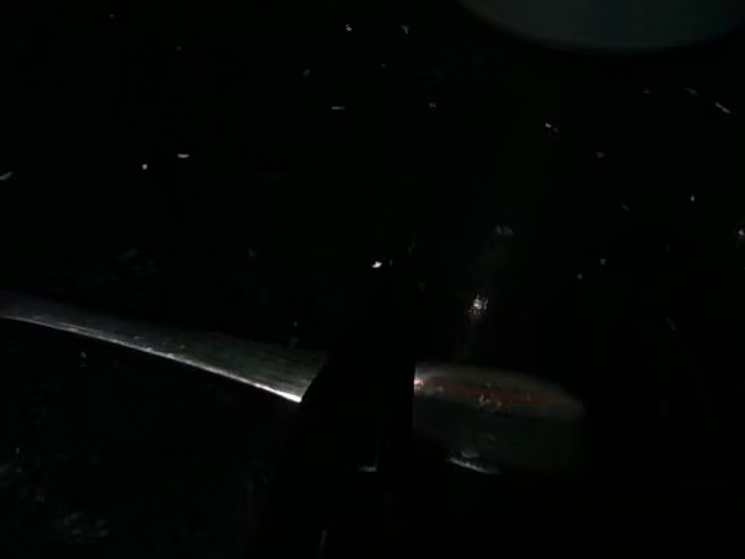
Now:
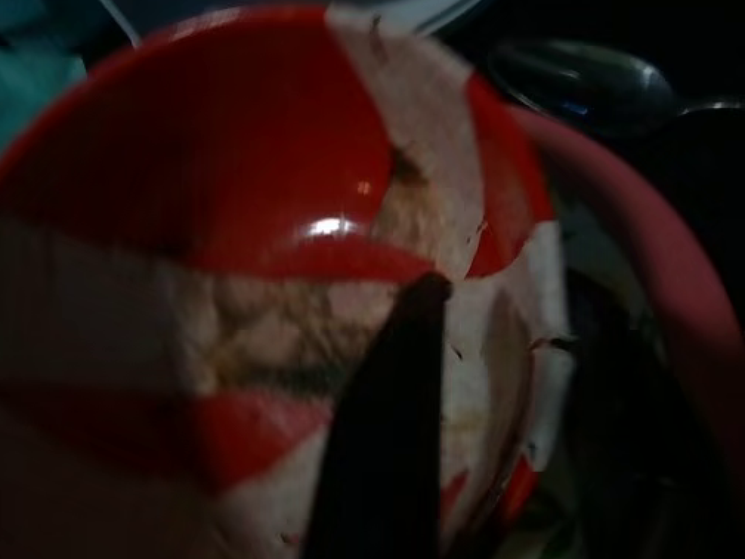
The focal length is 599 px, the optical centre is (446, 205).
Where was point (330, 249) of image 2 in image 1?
out of view
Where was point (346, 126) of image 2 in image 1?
out of view
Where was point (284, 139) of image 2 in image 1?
out of view
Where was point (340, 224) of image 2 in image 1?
out of view
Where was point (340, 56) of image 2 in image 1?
out of view
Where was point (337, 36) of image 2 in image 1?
out of view
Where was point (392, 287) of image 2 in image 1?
out of view
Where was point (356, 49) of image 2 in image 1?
out of view
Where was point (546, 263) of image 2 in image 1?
moved
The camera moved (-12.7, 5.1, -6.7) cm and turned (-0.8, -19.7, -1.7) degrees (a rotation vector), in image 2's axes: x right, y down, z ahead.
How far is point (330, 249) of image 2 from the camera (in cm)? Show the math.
Match in image 1: out of view, so can't triangulate
Depth ≈ 15.5 cm
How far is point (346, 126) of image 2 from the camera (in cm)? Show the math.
Match in image 1: out of view, so can't triangulate
Depth ≈ 14.3 cm
